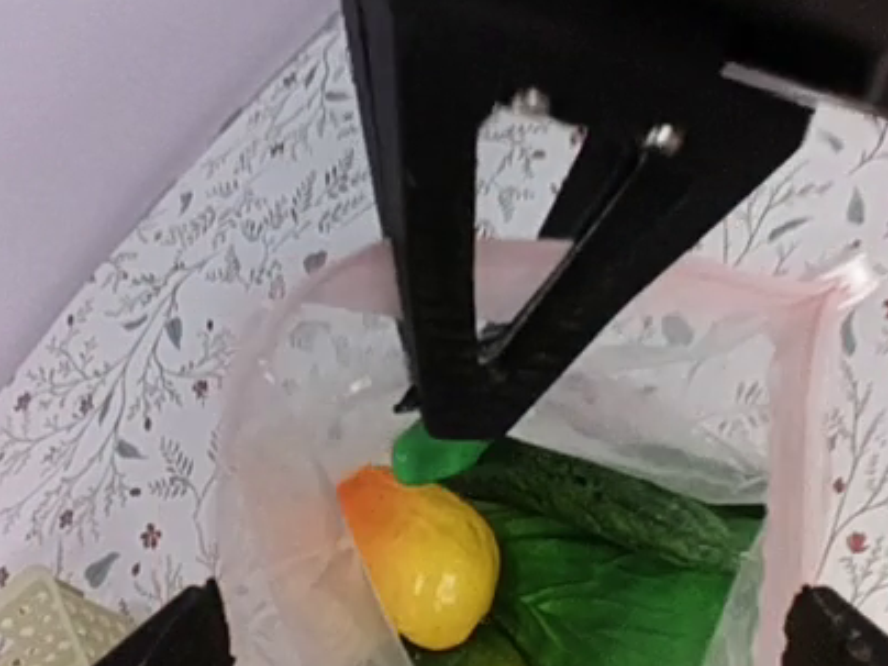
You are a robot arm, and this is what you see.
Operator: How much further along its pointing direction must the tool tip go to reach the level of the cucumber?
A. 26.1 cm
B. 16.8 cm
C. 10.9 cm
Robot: C.
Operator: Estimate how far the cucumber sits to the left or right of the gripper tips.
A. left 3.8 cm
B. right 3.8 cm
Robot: B.
